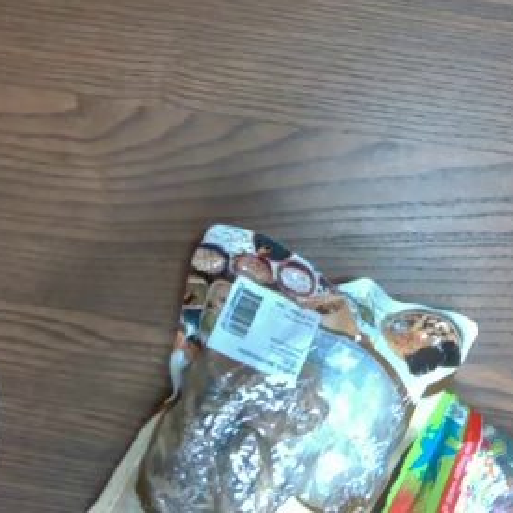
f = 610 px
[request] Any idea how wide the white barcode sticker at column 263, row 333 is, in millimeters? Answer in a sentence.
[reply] To grasp the white barcode sticker at column 263, row 333, the gripper must open about 48 mm.
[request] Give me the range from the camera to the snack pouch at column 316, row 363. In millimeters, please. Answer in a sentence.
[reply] The camera is separated from the snack pouch at column 316, row 363 by 303 mm.
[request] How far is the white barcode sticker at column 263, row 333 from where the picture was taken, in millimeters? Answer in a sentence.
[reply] The camera sees the white barcode sticker at column 263, row 333 at a depth of 306 mm.
